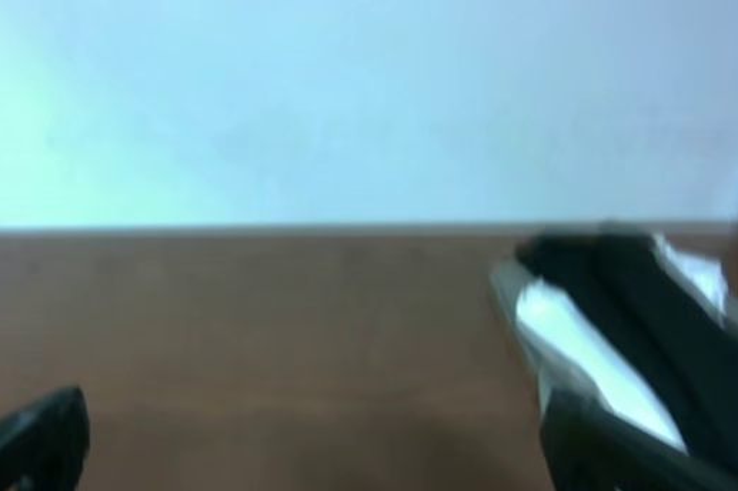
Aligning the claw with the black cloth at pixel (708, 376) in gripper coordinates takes 31.7 centimetres to the right and 17.1 centimetres down.
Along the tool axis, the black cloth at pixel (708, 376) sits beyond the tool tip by 22.6 centimetres.
